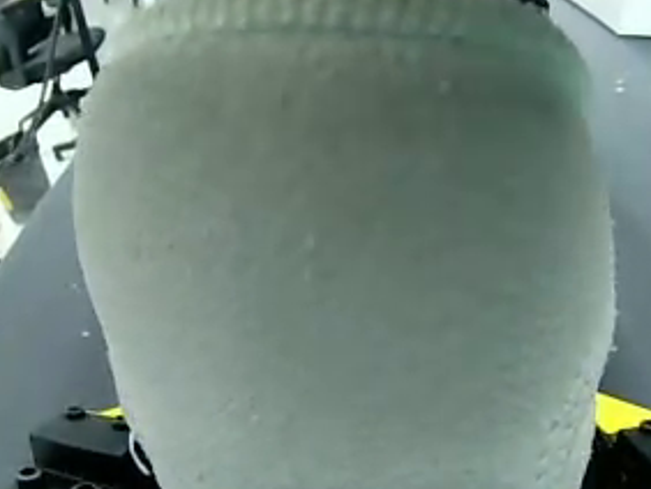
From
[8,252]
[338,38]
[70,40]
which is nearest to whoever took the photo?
[338,38]

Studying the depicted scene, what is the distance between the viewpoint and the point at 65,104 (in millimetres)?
2033

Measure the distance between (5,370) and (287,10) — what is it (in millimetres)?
183

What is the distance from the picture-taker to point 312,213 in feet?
0.151

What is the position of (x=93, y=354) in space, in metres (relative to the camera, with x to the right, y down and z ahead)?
(-0.085, 0.040, 0.160)

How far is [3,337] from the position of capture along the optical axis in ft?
0.562

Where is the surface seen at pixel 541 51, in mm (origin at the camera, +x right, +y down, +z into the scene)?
(21, -19, 42)

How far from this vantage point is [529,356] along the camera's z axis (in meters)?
0.049

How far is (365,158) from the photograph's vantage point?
1.75 inches

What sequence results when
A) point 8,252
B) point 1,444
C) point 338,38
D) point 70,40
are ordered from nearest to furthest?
point 338,38, point 1,444, point 8,252, point 70,40

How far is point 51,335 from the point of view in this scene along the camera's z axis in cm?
16.9

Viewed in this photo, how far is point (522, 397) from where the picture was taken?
51mm

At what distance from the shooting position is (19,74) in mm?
1699

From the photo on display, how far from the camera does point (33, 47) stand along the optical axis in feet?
5.906

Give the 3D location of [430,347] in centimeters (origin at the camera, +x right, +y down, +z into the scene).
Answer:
(1.1, 1.1, 4.9)

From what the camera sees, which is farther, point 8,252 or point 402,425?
point 8,252

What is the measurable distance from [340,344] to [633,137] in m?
0.242

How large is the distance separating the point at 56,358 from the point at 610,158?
0.258 meters

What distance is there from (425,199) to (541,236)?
1.3 cm

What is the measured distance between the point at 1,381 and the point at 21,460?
0.130ft

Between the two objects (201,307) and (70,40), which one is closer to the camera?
(201,307)
